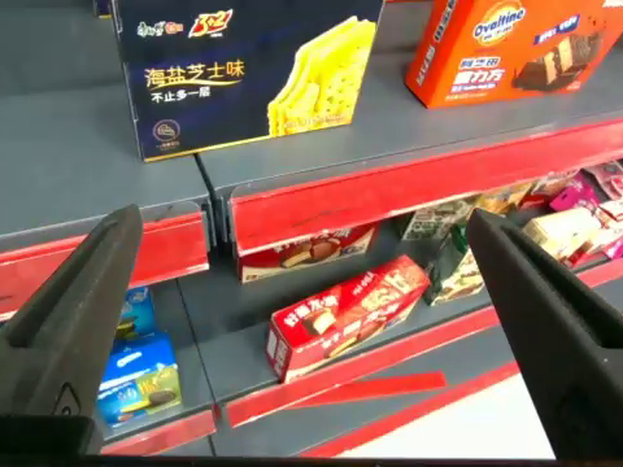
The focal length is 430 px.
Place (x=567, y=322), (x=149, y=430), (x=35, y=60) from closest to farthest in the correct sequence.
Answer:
(x=567, y=322) < (x=35, y=60) < (x=149, y=430)

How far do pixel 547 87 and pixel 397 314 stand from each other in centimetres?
35.0

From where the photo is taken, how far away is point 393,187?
1.007 feet

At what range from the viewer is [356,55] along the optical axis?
0.27 metres

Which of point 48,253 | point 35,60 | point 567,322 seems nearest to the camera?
point 567,322

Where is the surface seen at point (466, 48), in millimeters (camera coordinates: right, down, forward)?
(110, -132, 310)

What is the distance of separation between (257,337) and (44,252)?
41.7cm

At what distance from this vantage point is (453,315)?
26.52 inches

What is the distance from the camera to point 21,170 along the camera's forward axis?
24.1 cm

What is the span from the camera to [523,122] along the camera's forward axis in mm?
347

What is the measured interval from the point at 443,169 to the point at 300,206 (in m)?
0.11

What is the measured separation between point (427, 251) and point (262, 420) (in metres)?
0.39

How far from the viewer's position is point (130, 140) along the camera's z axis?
0.27m

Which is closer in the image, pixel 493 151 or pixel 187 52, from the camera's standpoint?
pixel 187 52

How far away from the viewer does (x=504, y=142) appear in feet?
1.08

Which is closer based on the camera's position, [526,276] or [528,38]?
[526,276]

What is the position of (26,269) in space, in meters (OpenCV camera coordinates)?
(-0.153, 0.019, 0.216)

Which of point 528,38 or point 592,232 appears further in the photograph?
point 592,232

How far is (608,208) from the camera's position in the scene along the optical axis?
0.73 m

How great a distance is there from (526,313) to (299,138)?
0.22m

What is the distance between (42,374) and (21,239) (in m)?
0.19

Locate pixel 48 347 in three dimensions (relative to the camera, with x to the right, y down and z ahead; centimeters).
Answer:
(-4.7, 2.0, 7.2)

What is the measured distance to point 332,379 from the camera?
611 millimetres
